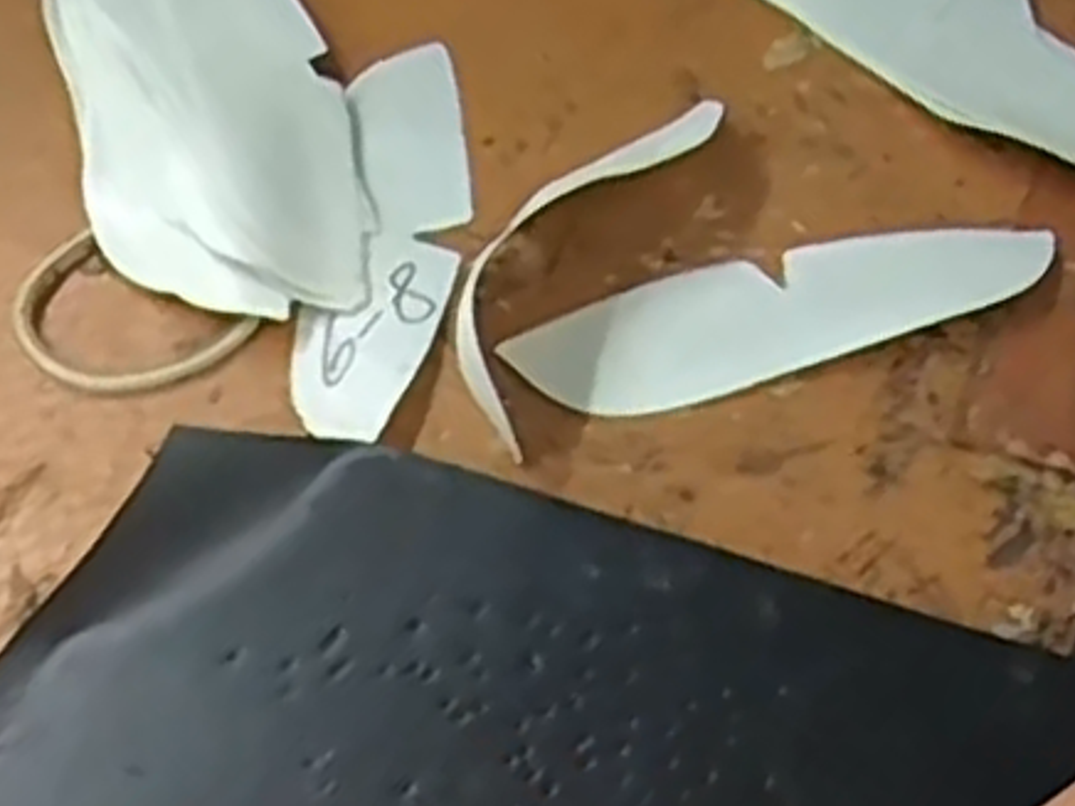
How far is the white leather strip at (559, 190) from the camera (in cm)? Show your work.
Edges: (719, 100), (510, 455)
Real size ~ 15.1 cm
Size in the image = sqrt((719 - 510)**2 + (455 - 100)**2) = 412 px
Focal length ~ 1470 px
Depth = focal length * real size / size in the image = 1470 * 15.1 / 412 = 53.9 cm
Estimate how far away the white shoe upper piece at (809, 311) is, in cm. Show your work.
Edges: (526, 381), (1057, 247)
Real size ~ 19.9 cm
Size in the image = sqrt((1057 - 526)**2 + (381 - 247)**2) = 548 px
Depth = focal length * real size / size in the image = 1470 * 19.9 / 548 = 53.4 cm
